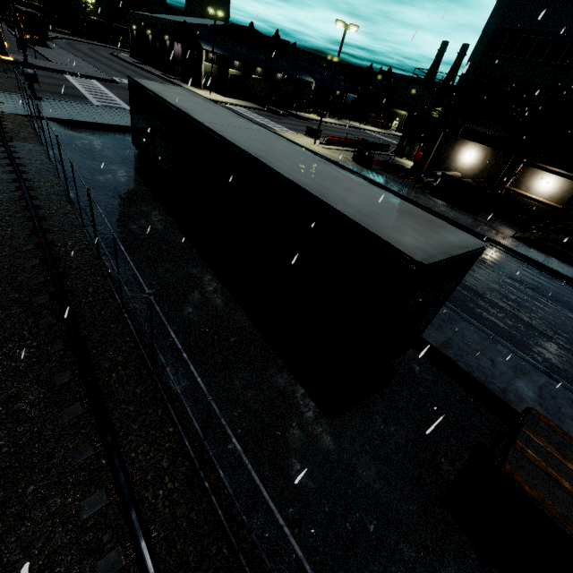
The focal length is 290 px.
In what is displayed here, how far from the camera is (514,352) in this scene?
911 centimetres

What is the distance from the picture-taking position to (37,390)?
4.89 meters

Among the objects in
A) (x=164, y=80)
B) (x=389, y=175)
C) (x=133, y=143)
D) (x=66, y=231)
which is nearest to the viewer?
(x=66, y=231)

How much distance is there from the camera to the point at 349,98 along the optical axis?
260 ft

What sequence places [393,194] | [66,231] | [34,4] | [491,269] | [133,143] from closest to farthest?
1. [393,194]
2. [66,231]
3. [133,143]
4. [491,269]
5. [34,4]

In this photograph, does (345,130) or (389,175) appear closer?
(389,175)

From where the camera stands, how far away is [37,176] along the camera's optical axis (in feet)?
35.4

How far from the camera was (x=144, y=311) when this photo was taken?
7.32 metres

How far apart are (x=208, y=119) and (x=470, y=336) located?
1085cm

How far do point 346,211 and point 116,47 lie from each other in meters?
109

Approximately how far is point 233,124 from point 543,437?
439 inches

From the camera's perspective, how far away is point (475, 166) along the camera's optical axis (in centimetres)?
2789

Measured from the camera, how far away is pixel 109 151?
52.5 feet

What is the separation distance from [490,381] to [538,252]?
16189 mm

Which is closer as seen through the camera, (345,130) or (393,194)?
(393,194)

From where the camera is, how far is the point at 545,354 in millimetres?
9945

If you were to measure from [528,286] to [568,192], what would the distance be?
1618cm

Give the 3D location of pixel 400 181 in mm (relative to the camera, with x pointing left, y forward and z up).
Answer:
(-10876, 27297, 10023)

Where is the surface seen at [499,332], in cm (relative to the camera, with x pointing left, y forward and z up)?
(-770, 1038, -167)

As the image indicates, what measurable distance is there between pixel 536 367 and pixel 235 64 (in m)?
63.9

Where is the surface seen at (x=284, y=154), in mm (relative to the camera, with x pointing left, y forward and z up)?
(59, 7605, 3506)

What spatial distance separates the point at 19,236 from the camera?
7.88 metres

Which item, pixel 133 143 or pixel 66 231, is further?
pixel 133 143
